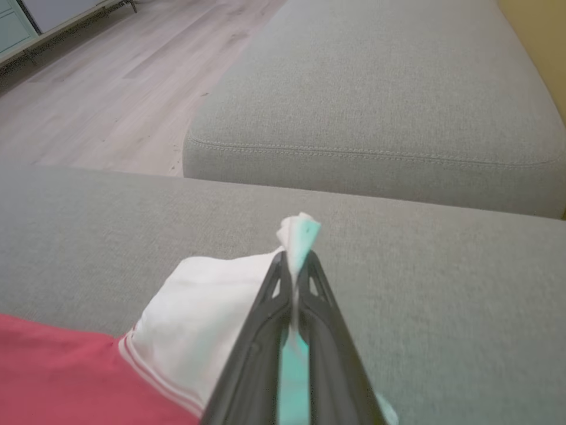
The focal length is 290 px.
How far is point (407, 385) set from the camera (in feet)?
0.474

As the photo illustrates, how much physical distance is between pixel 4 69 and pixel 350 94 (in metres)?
2.546

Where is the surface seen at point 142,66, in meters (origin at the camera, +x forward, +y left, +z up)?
(1.618, 0.747, 0.774)

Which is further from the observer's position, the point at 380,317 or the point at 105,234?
the point at 105,234

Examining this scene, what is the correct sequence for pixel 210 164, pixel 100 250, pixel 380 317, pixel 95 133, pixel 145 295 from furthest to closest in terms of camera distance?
pixel 95 133 > pixel 210 164 > pixel 100 250 > pixel 145 295 > pixel 380 317

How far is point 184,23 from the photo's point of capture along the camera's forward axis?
2056 millimetres

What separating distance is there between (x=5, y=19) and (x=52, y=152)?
1.138 m

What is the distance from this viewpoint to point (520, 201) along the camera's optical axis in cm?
33.1

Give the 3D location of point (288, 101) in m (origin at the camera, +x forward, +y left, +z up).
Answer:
(0.420, -0.008, 0.155)

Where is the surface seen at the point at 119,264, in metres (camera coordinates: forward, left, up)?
(0.227, 0.128, -0.041)

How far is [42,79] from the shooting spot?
1.745m

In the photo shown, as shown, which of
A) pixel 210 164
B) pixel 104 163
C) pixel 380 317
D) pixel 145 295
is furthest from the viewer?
pixel 104 163

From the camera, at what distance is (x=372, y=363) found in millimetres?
154

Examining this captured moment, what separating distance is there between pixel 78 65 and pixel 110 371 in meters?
2.228

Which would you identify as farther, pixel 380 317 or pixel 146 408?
pixel 380 317

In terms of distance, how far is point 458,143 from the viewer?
1.100ft

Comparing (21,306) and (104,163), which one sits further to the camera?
(104,163)

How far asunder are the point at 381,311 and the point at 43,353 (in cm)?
20.8

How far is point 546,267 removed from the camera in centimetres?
18.6

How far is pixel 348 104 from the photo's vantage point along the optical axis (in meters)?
0.393

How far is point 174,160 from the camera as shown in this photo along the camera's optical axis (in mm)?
994

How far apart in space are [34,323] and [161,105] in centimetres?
126.2

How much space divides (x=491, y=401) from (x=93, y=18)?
3314 mm
